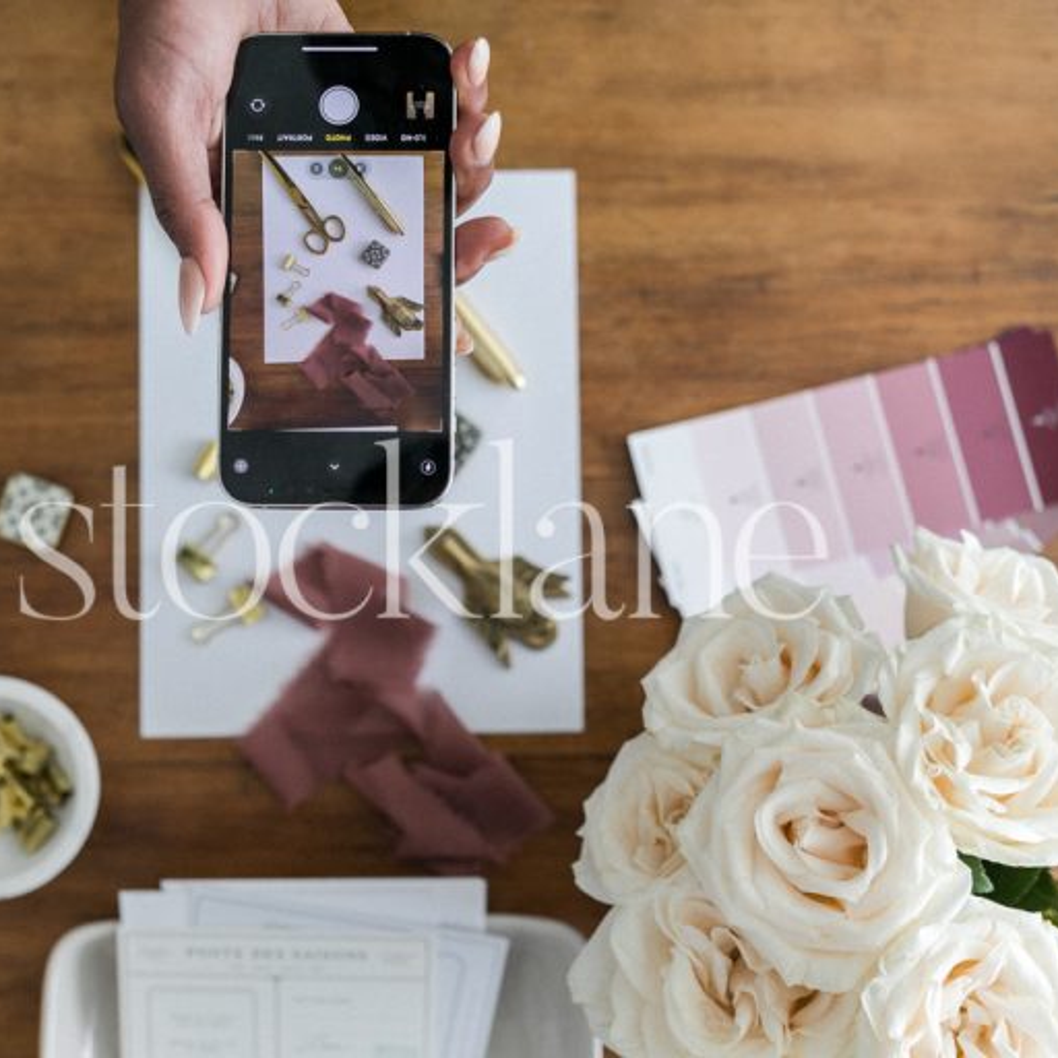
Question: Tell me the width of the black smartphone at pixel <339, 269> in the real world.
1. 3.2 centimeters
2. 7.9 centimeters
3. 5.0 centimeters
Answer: 2. 7.9 centimeters

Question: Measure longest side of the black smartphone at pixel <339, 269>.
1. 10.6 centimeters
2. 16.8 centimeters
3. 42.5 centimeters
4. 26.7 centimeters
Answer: 2. 16.8 centimeters

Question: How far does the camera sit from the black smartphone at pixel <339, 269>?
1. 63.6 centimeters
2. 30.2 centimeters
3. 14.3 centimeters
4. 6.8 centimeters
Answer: 1. 63.6 centimeters

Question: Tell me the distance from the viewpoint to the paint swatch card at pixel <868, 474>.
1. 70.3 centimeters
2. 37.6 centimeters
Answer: 1. 70.3 centimeters

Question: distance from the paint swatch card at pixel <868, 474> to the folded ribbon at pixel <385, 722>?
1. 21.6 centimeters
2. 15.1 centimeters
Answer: 1. 21.6 centimeters

